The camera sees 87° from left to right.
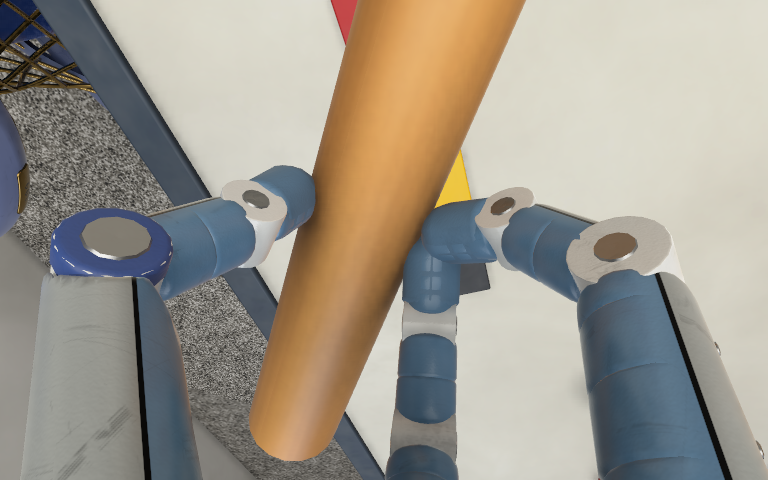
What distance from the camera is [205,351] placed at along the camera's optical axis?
1993 millimetres

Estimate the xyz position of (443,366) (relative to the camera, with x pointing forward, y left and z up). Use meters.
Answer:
(0.118, -0.017, -0.037)

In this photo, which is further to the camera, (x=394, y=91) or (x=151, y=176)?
(x=151, y=176)

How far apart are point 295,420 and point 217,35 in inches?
15.76

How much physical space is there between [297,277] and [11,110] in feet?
5.711

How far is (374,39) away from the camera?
0.311 ft

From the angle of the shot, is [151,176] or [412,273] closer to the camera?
[412,273]

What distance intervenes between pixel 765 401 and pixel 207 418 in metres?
2.436

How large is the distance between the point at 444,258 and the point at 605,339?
60 millimetres

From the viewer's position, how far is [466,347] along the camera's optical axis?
672 mm

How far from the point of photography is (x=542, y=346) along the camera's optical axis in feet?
2.186

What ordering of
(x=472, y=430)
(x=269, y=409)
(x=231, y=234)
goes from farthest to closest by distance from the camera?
(x=472, y=430)
(x=269, y=409)
(x=231, y=234)

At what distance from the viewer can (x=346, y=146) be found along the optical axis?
0.350 ft

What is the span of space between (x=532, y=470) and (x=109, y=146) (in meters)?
1.590

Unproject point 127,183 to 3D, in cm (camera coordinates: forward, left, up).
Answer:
(147.3, 92.7, 20.4)

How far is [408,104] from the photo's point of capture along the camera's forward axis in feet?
0.320

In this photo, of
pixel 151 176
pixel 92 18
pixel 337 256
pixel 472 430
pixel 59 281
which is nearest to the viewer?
pixel 59 281

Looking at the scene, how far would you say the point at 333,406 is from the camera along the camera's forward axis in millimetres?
158

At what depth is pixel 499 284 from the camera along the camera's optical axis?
1.945 feet

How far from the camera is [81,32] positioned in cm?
40.5

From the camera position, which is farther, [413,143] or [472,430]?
[472,430]

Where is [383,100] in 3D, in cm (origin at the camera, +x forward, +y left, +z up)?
(9.8, 0.0, 3.4)

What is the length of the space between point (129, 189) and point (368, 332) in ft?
5.403
